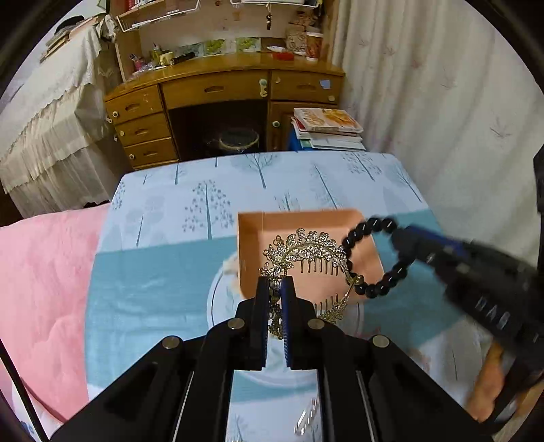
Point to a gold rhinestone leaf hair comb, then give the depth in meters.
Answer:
(306, 253), 0.151 meters

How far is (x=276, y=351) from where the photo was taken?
0.222m

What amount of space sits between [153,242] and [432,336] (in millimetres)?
466

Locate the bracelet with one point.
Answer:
(374,258)

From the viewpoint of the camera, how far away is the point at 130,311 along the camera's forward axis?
0.235 meters

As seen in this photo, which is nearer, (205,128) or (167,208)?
(167,208)

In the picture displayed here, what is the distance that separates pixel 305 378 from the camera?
20.3cm

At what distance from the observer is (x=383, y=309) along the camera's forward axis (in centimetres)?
24.8

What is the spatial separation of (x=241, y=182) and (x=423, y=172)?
1.682 ft

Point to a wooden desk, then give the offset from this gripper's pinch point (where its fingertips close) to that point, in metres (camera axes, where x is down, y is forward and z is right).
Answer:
[221, 92], offset (-0.658, 0.644, -0.222)

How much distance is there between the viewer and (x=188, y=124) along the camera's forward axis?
41.54 inches

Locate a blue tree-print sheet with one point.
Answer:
(204, 190)

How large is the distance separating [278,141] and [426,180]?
0.785 meters

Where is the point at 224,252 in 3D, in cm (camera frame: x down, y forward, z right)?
(3.1, 29.3, -6.7)

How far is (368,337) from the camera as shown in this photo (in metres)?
0.229

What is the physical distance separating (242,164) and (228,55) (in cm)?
103.2

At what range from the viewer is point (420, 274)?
0.906 ft

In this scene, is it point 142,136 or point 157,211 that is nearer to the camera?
point 157,211

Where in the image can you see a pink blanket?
[44, 289]

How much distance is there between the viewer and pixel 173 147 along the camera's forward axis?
980 mm

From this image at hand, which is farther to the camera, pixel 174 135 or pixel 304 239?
pixel 174 135

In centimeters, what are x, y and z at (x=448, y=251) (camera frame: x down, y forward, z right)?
(1.2, 8.7, 10.2)

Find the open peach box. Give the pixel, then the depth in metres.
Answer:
[252, 238], 0.298 metres
